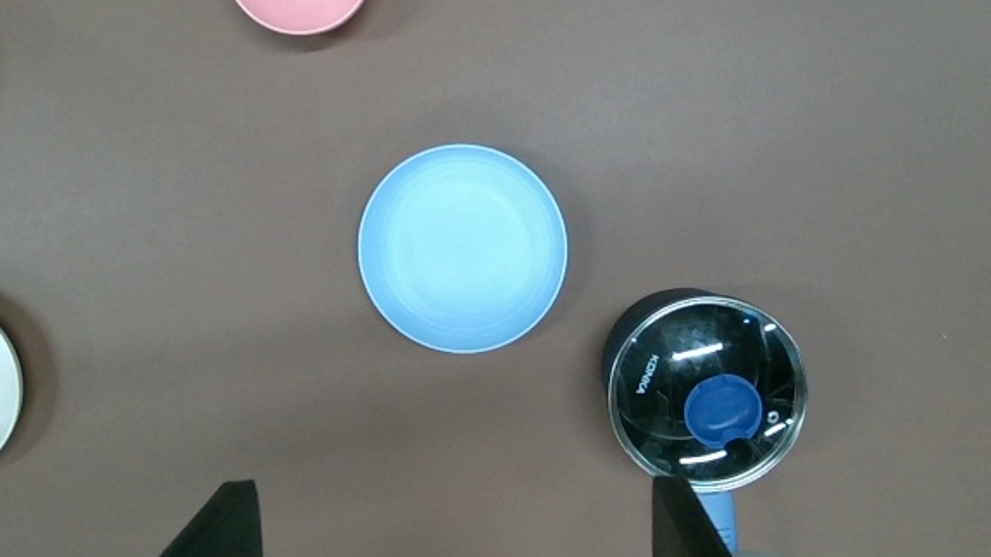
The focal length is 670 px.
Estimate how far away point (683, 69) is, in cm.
63.2
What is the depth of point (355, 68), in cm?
64.1
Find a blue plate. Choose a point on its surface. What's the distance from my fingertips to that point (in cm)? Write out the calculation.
Where the fingertips would meet: at (456, 490), depth ≈ 16.4 cm
Blue plate: at (462, 245), depth ≈ 64.8 cm
Ahead = object depth − fingertip depth = 64.8 − 16.4 = 48.4 cm
Right of the fingertips ≈ -2.6 cm
Down from the fingertips ≈ -6.2 cm
Distance = √(ahead² + right² + down²) = √(48.4² + (-2.6)² + (-6.2)²) = 48.9 cm
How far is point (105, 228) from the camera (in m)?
0.660
